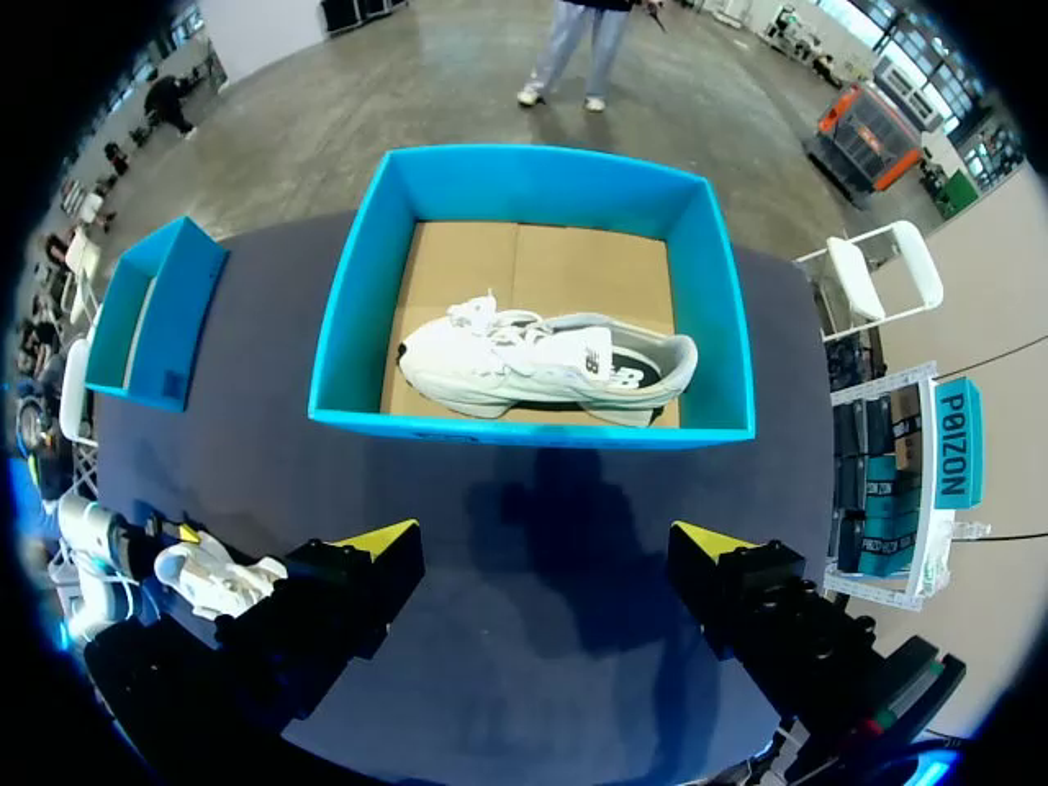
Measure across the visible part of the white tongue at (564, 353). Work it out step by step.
Real size ≈ 6.8 cm
Edges: (533, 353), (611, 353)
Size in the image = 611 - 533 = 78 px
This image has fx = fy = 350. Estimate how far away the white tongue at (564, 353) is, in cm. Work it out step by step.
Distance from the camera = focal length × real size / size in the image = 350 × 6.8 / 78 = 30.5 cm
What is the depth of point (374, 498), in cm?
35.0
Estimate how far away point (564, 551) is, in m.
0.360
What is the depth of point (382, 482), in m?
0.355
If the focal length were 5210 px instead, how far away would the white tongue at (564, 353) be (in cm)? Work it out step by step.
Distance from the camera = focal length × real size / size in the image = 5210 × 6.8 / 78 = 454.2 cm
